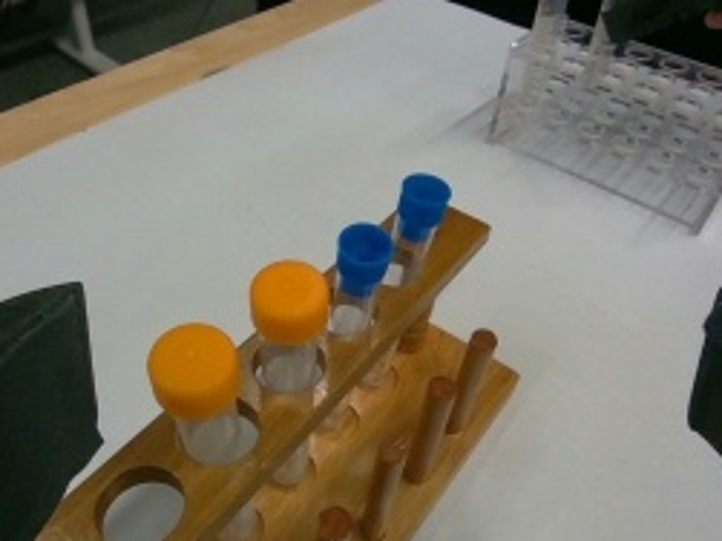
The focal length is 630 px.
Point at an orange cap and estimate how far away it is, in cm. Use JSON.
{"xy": [191, 358], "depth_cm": 14.5}
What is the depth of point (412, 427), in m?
0.263
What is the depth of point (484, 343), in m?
0.224
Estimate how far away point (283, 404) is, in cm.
18.4
